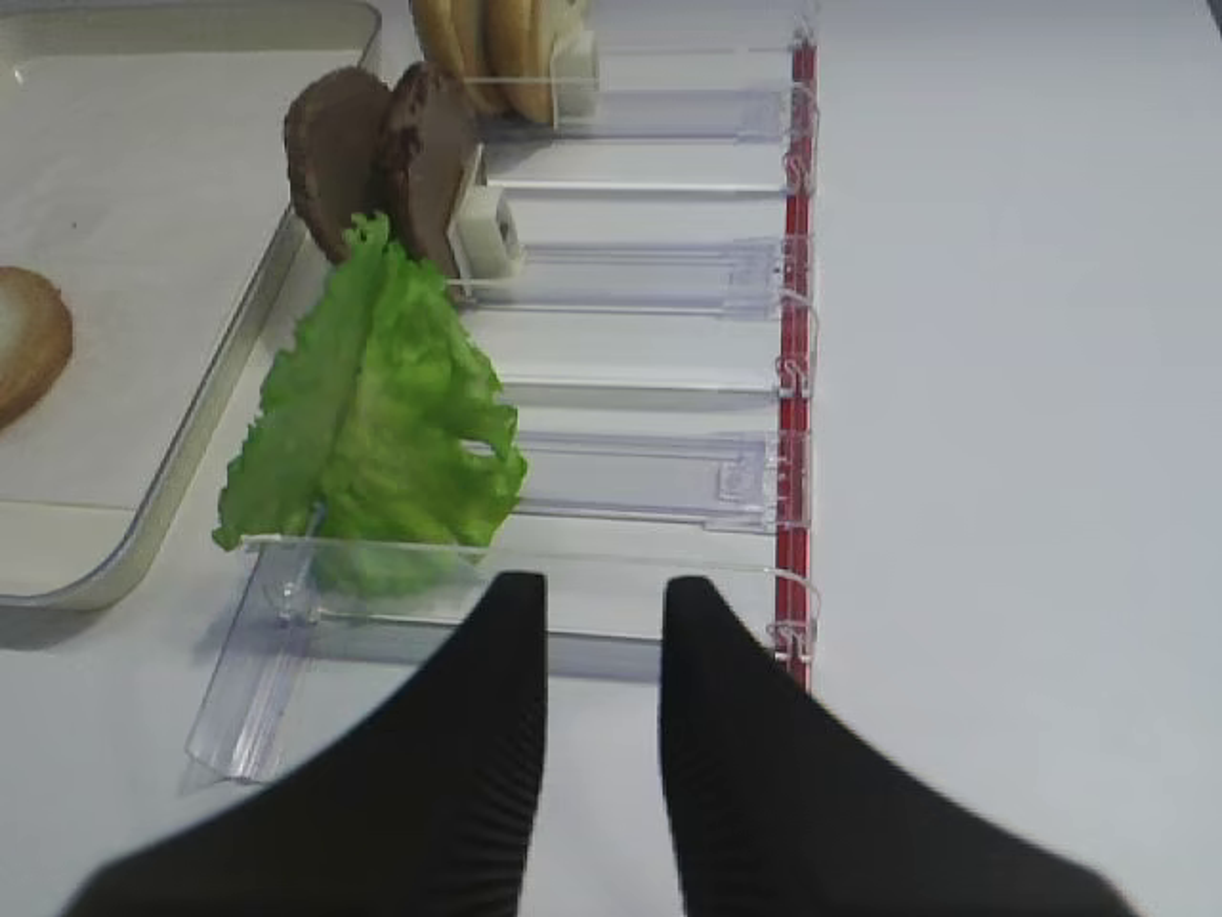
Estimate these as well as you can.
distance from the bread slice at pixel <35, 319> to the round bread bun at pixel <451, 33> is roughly 8.4 inches
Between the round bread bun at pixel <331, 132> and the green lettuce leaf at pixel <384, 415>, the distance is 4.8 inches.
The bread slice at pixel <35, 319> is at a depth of 15.5 inches.
